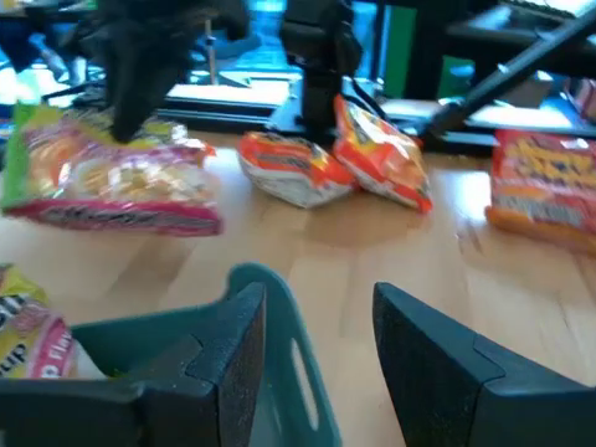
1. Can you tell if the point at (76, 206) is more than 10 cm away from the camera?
Yes.
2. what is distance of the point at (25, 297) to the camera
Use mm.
190 mm.
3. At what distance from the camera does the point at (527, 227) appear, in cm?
37.7 cm.
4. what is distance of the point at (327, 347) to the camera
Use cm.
28.9 cm.
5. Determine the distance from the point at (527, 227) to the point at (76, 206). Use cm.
37.2 cm.
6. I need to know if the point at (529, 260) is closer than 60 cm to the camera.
Yes.
